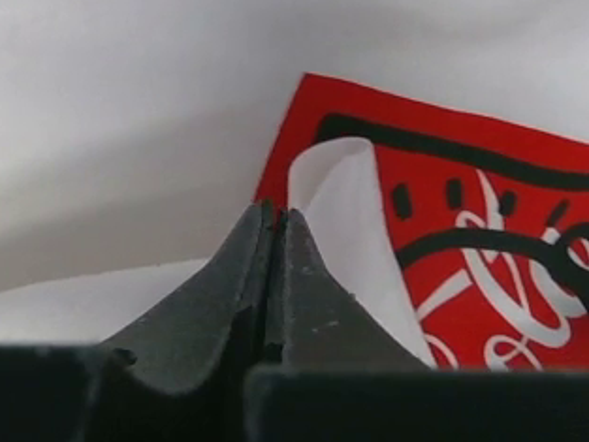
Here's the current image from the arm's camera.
Check which of the point at (332, 322) and the point at (85, 224) is farther from the camera.
The point at (85, 224)
What's the camera's distance to the point at (561, 315)? No need to be exact.
277 millimetres
How far is the point at (332, 322) away from the point at (561, 315)? No need to be exact.
212 millimetres
Give me the range from the camera to the point at (32, 27). No need to be exact.
187 millimetres
Compute the depth of the point at (300, 87) in camera coordinates. No need to be exact.
211 millimetres
depth from camera for the point at (334, 15)
No need to be exact.
203 millimetres
Depth to the point at (576, 12), please. No need to be exact.
219 millimetres
